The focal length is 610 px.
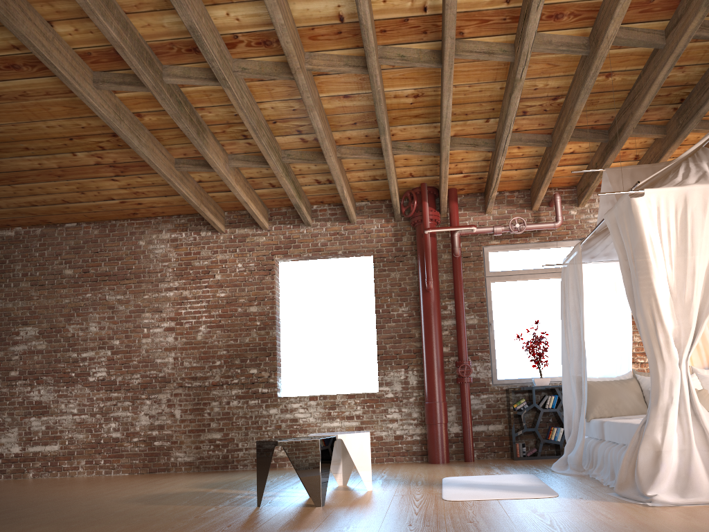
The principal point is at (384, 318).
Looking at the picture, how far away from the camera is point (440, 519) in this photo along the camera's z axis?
3717 millimetres

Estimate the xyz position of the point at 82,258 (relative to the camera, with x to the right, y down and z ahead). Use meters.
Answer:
(-4.09, -0.81, 8.23)

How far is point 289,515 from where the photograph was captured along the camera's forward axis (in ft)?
13.6

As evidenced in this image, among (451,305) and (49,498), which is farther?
(451,305)

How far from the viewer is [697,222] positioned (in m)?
4.13

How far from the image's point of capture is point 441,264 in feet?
25.7

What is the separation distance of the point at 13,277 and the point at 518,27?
7243mm

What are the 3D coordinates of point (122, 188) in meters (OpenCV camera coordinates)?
(-3.12, -1.56, 7.27)

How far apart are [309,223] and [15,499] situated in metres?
4.42

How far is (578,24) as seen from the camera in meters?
4.71

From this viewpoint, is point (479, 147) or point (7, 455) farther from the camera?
point (7, 455)

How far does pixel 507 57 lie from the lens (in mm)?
4884

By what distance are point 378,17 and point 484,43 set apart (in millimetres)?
902

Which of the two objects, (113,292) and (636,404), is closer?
(636,404)

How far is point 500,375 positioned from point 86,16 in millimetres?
5676

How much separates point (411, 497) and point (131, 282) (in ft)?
17.4

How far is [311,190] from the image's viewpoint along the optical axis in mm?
7596

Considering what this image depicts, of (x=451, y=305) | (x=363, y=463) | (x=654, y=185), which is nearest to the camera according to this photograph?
(x=654, y=185)

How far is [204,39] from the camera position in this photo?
4293 mm

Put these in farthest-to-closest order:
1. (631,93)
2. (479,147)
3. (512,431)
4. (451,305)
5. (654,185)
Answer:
(451,305)
(512,431)
(479,147)
(631,93)
(654,185)

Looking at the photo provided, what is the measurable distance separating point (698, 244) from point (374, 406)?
14.7 feet

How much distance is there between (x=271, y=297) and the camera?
26.1 ft

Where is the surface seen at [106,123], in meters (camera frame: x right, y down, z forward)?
(-2.43, -1.70, 5.32)
